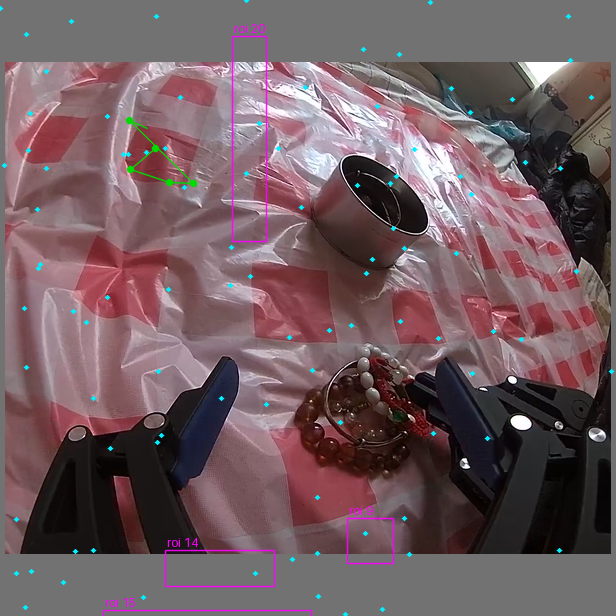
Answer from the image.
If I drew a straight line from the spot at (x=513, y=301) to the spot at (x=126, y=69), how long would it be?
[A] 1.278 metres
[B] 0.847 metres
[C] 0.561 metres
C
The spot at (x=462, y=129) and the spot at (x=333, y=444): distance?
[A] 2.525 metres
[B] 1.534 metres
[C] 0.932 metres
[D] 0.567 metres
C
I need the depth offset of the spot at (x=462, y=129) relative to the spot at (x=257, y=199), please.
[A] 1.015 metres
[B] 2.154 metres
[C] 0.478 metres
C
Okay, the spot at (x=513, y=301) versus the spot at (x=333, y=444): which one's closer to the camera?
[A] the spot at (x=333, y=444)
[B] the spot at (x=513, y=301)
A
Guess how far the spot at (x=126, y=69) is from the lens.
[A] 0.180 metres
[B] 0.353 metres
A
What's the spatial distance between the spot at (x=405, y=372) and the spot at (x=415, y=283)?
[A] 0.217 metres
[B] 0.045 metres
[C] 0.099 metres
C
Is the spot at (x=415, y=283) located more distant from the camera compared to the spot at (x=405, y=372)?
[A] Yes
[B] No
A
